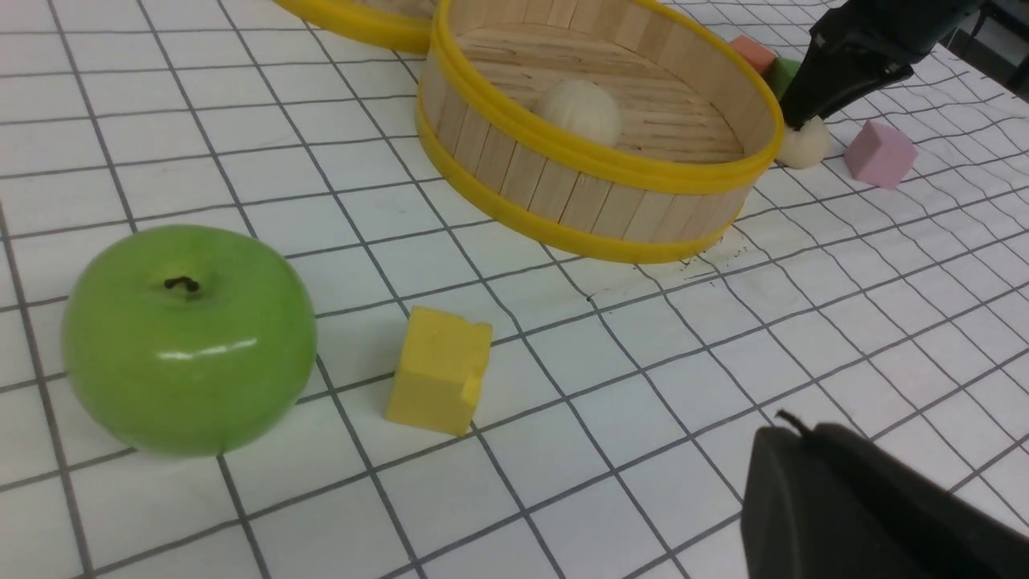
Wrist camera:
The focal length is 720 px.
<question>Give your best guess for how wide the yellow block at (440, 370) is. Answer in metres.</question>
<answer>0.034 meters</answer>
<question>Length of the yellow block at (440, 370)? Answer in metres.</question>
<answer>0.048 meters</answer>
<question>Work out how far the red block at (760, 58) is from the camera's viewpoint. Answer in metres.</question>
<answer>0.579 meters</answer>
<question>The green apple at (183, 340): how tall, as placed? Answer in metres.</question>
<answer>0.068 meters</answer>
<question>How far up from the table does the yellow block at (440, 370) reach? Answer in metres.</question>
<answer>0.035 meters</answer>
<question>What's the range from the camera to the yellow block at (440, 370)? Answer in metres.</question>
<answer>0.282 meters</answer>
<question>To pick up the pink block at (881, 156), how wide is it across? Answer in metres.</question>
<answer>0.047 meters</answer>
